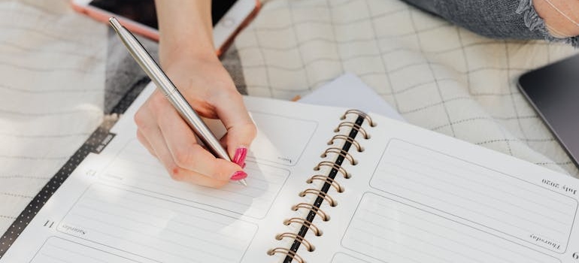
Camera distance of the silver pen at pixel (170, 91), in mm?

499 mm

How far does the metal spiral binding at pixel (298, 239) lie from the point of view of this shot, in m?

0.490 m

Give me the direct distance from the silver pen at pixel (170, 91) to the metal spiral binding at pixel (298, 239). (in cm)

12.1 cm

